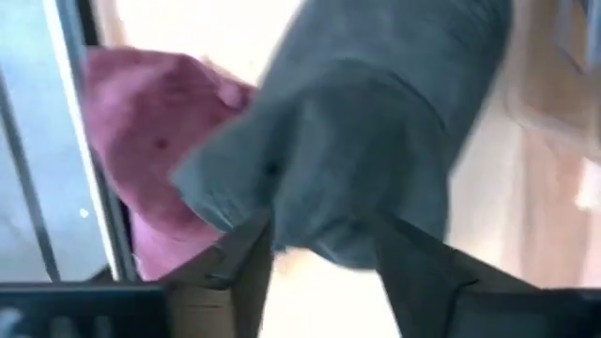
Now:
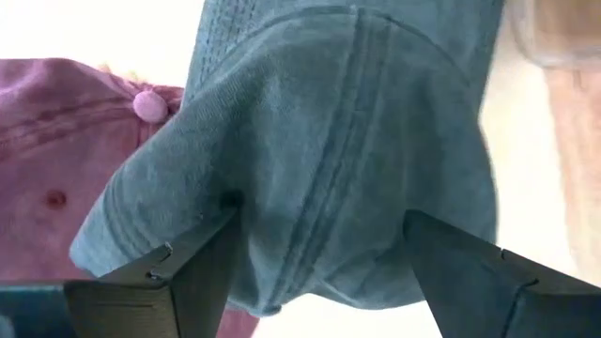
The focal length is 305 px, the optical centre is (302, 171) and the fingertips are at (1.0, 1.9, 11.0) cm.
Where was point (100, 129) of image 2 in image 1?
[197, 104]
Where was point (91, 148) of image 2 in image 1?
[190, 115]
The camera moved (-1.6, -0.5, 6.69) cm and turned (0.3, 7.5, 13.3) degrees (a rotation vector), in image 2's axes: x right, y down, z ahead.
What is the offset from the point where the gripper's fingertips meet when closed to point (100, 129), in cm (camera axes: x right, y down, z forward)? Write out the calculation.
Same point in image 1: (197, 104)
Lens distortion: small
Without the rotation = (197, 104) rotated by (-0.3, -7.5, -13.3) degrees = (137, 134)
Parallax in x = 137 - 100 = 37 px
Pixels from centre = 137 - 302 = -165 px
Depth = (focal length * move right - pixels from centre * move ahead) / parallax = (305 * (-1.6) - (-165) * 6.69) / 37 = (-488 - (-1103.85)) / 37 = 615.85 / 37 = 16.6 cm
Right of the camera = (x - centre x) * depth / focal length = (100 - 302) * 16.6 / 305 = -11.0 cm
Down from the camera = (y - centre y) * depth / focal length = (129 - 171) * 16.6 / 305 = -2.3 cm
Offset = (right, down, depth) - fingertips = (-11.0, -2.3, 16.6) - (1.0, 1.9, 11.0) = (-12.0, -4.2, 5.6) cm
Between the fingers? no
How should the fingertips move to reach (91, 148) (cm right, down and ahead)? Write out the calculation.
Same point in image 1: (190, 115)
Lens distortion: small
Without the rotation = (190, 115) rotated by (-0.3, -7.5, -13.3) degrees = (132, 147)
Parallax in x = 132 - 91 = 41 px
Pixels from centre = 132 - 302 = -170 px
Depth = (focal length * move right - pixels from centre * move ahead) / parallax = (305 * (-1.6) - (-170) * 6.69) / 41 = (-488 - (-1137.3)) / 41 = 649.3 / 41 = 15.8 cm
Right of the camera = (x - centre x) * depth / focal length = (91 - 302) * 15.8 / 305 = -10.9 cm
Down from the camera = (y - centre y) * depth / focal length = (148 - 171) * 15.8 / 305 = -1.2 cm
Offset = (right, down, depth) - fingertips = (-10.9, -1.2, 15.8) - (1.0, 1.9, 11.0) = (-11.9, -3.1, 4.8) cm
Between the fingers? no
